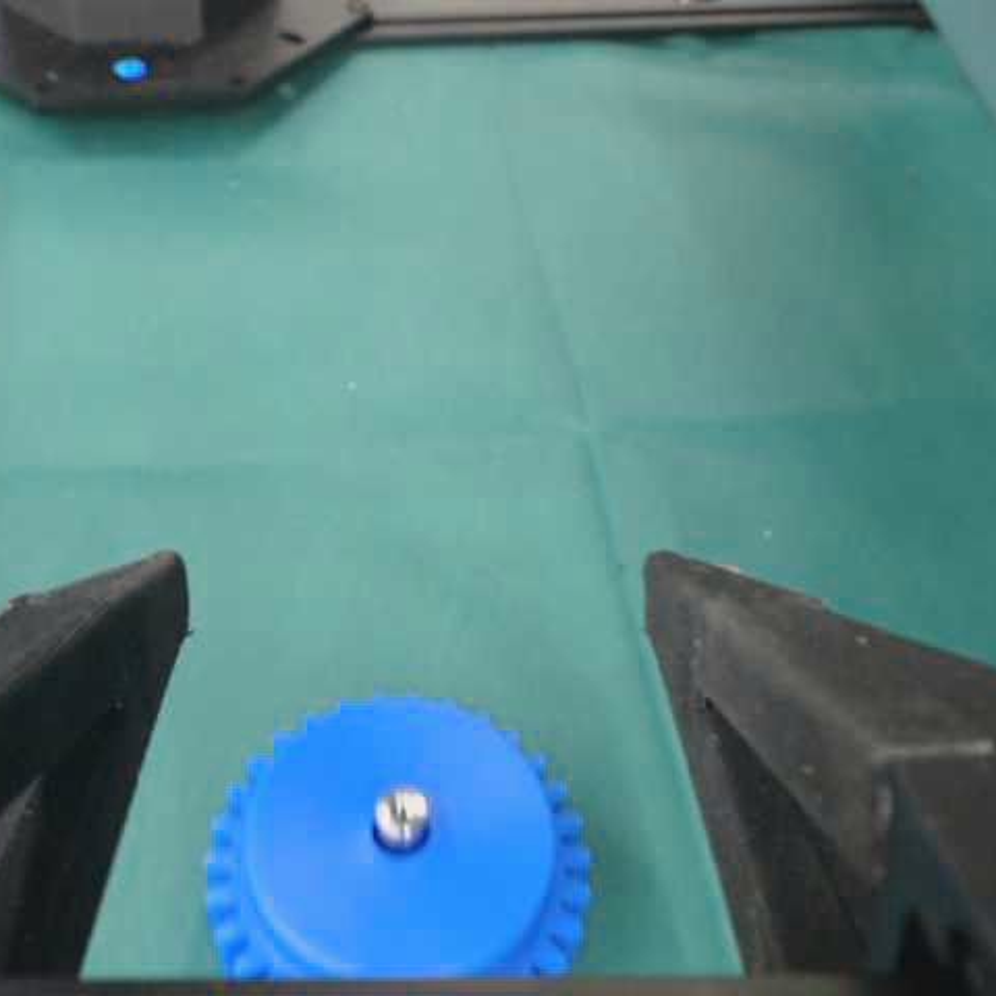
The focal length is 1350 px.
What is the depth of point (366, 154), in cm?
49.1
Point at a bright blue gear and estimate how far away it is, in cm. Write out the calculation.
Pixel: (308, 901)
Endpoints: (212, 839), (581, 836)
Size in pixels = √((581 - 212)² + (839 - 836)²) = 369 px
Real size ≈ 8.2 cm
Depth = focal length × real size / size in pixels = 1350 × 8.2 / 369 = 30.0 cm
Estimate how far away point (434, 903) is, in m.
0.274
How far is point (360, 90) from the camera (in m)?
0.514
